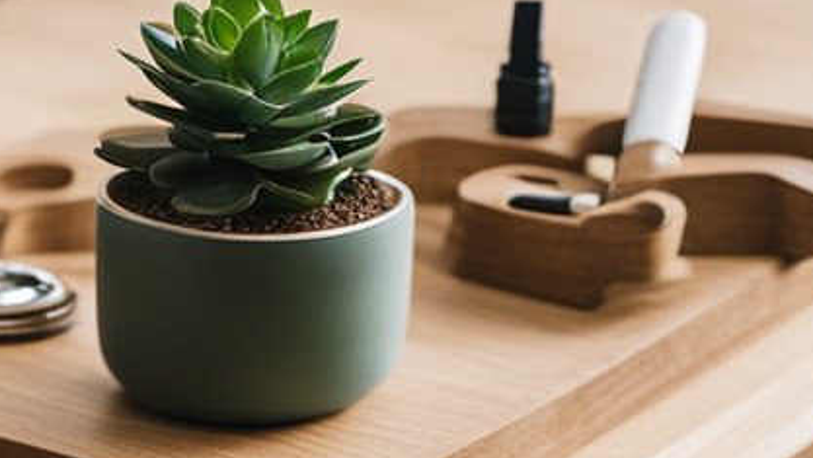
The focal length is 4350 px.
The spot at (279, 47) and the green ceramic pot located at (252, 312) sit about seven centimetres from each other.
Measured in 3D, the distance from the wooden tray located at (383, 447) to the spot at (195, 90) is eleven centimetres.
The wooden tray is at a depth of one hundred eighteen centimetres.
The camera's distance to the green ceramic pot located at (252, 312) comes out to one hundred seventeen centimetres.
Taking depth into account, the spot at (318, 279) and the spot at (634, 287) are fifteen centimetres apart.
